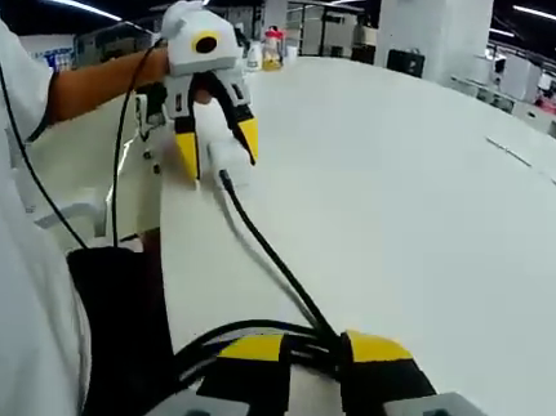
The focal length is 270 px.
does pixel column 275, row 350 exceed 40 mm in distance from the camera yes
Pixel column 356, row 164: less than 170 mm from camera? no
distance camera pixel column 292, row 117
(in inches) I'd say 17.8 in.
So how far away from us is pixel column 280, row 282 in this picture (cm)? Around 17.0 cm.
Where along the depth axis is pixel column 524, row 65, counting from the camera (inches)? I'd say 53.6 in.
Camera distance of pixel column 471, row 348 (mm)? 115 mm, roughly.
